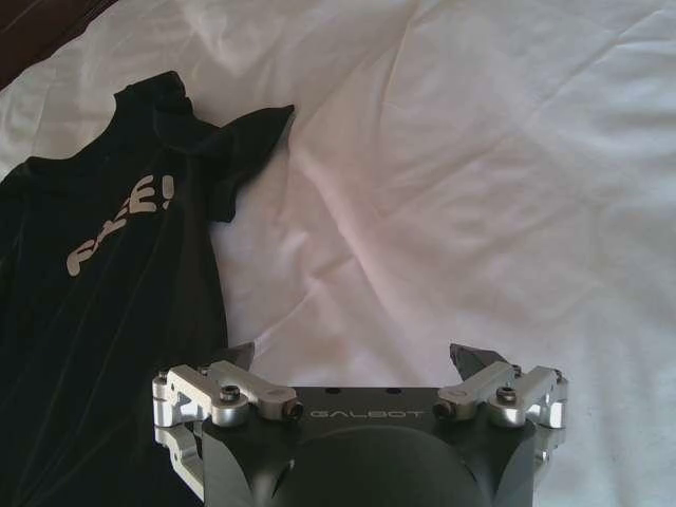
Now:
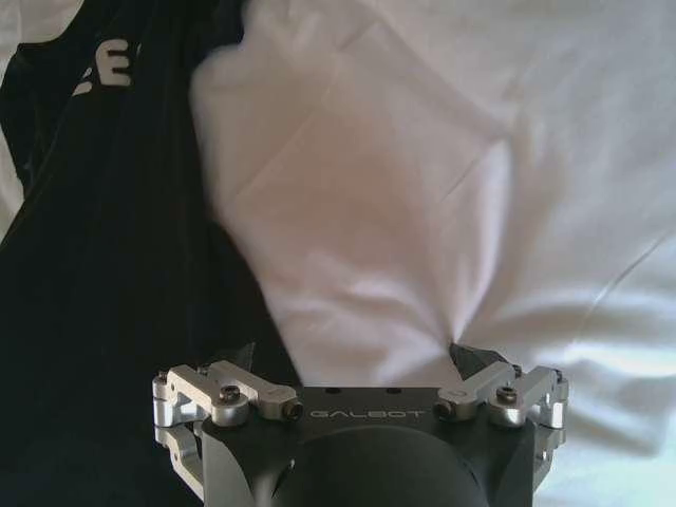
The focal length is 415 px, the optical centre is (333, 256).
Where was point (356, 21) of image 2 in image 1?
[335, 250]
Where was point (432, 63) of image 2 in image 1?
[393, 315]
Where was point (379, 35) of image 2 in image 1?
[352, 271]
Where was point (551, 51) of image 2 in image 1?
[494, 339]
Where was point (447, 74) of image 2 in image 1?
[405, 329]
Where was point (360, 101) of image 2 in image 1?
[326, 328]
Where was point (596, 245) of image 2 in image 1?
out of view
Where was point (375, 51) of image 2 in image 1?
[346, 284]
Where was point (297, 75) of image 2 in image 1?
[275, 279]
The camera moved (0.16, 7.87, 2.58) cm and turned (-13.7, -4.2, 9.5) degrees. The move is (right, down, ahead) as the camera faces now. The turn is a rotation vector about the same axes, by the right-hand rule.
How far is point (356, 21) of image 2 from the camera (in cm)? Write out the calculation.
In image 1: (335, 250)
Lens distortion: small
With the camera's turn undone = (335, 250) rotated by (13.7, 4.2, -9.5) degrees = (357, 146)
Shift in y = 146 − 21 = 125 px
Pixels from centre = 146 − 256 = -110 px
Depth = (focal length × move down − pixels from centre × move ahead) ÷ shift = (415 × 7.87 − (-110) × 2.58) ÷ 125 = (3266.05 − (-283.8)) ÷ 125 = 3549.85 ÷ 125 = 28.4 cm
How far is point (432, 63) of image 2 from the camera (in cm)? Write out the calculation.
In image 1: (393, 315)
Lens distortion: small
With the camera's turn undone = (393, 315) rotated by (13.7, 4.2, -9.5) degrees = (425, 202)
Shift in y = 202 − 63 = 139 px
Pixels from centre = 202 − 256 = -54 px
Depth = (focal length × move down − pixels from centre × move ahead) ÷ shift = (415 × 7.87 − (-54) × 2.58) ÷ 139 = (3266.05 − (-139.32)) ÷ 139 = 3405.37 ÷ 139 = 24.5 cm
